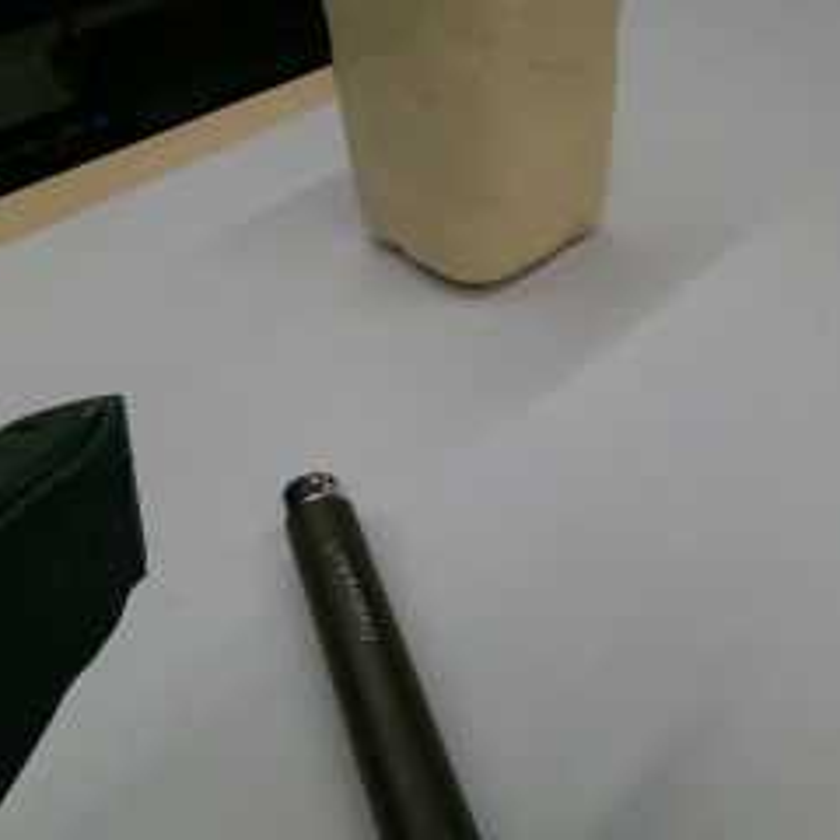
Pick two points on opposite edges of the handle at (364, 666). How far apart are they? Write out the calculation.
Real size: about 1.7 cm
Opposite edges: (333, 678), (405, 651)
Size in the image = sqrt((405 - 333)^2 + (678 - 651)^2) = 77 px
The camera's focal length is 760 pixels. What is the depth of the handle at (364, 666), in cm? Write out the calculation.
Depth = focal length * real size / size in the image = 760 * 1.7 / 77 = 16.8 cm
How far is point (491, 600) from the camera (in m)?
0.20
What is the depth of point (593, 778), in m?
0.16
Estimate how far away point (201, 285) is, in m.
0.31
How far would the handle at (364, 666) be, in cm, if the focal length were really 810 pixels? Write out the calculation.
Depth = focal length * real size / size in the image = 810 * 1.7 / 77 = 17.9 cm
